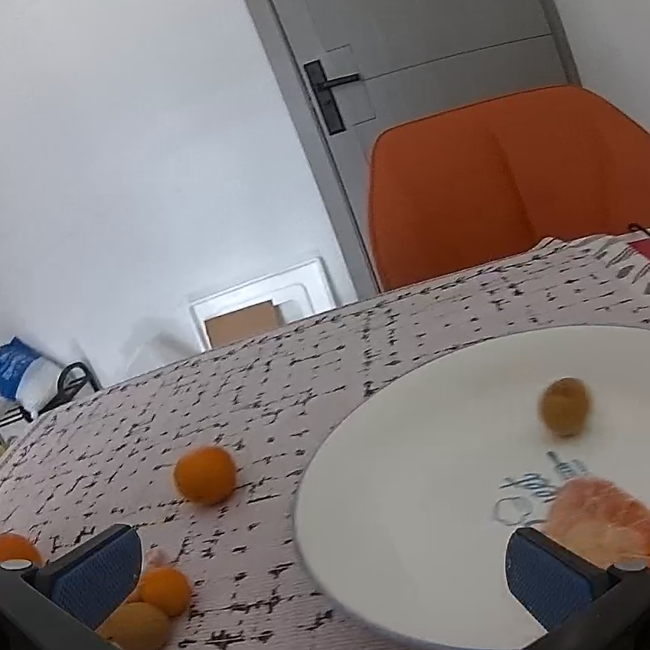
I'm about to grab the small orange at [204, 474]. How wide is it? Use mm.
37 mm

